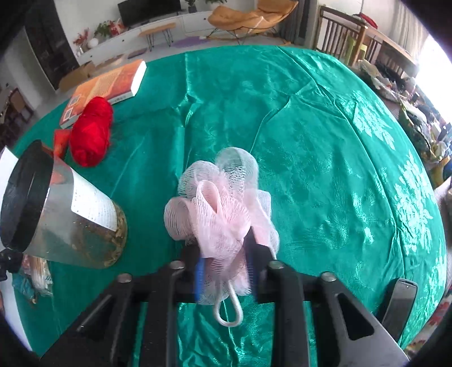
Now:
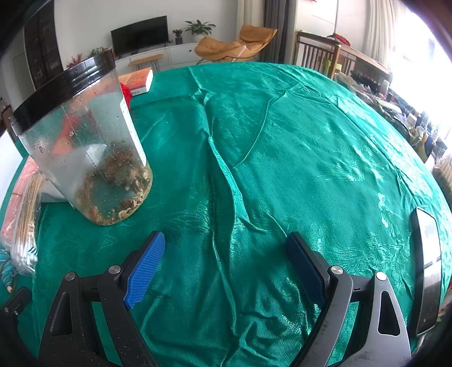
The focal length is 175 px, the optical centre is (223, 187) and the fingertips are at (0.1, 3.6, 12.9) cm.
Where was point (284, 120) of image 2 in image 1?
[275, 152]
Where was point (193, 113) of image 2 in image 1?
[170, 140]
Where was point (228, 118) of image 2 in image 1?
[206, 151]
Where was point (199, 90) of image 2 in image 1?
[186, 97]
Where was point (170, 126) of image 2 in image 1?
[146, 159]
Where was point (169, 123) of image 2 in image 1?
[145, 153]
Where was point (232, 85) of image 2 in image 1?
[227, 86]
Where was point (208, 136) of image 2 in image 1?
[177, 183]
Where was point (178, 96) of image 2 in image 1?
[161, 109]
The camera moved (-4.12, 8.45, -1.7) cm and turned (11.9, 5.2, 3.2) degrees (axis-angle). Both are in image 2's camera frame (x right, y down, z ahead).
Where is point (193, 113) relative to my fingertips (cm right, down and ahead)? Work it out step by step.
Match in image 1: (170, 140)
Lens distortion: small
Without the rotation = (170, 140) rotated by (-11.9, -5.2, -3.2) degrees = (153, 180)
Shift in y = 180 − 113 = 67 px
Pixels from centre = 180 − 187 = -7 px
Depth = (focal length × move down − pixels from centre × move ahead) ÷ shift = (175 × 8.45 − (-7) × (-1.7)) ÷ 67 = (1478.75 − 11.9) ÷ 67 = 1466.85 ÷ 67 = 21.9 cm
Right of the camera ≈ -4.1 cm
Down from the camera ≈ -10.0 cm
From the fingertips = (right, down, depth) − fingertips = (-4.1, -10.0, 21.9) − (0.1, 3.6, 12.9) = (-4.2, -13.6, 9.0) cm
If I closed now, would that point be between the fingertips? no
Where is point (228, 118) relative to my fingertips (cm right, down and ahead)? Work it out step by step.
Match in image 1: (206, 151)
Lens distortion: small
Without the rotation = (206, 151) rotated by (-11.9, -5.2, -3.2) degrees = (189, 189)
Shift in y = 189 − 118 = 71 px
Pixels from centre = 189 − 187 = 2 px
Depth = (focal length × move down − pixels from centre × move ahead) ÷ shift = (175 × 8.45 − 2 × (-1.7)) ÷ 71 = (1478.75 − (-3.4)) ÷ 71 = 1482.15 ÷ 71 = 20.9 cm
Right of the camera ≈ 0.6 cm
Down from the camera ≈ -8.7 cm
From the fingertips = (right, down, depth) − fingertips = (0.6, -8.7, 20.9) − (0.1, 3.6, 12.9) = (0.5, -12.3, 8.0) cm
If I closed now, would that point be between the fingertips? no
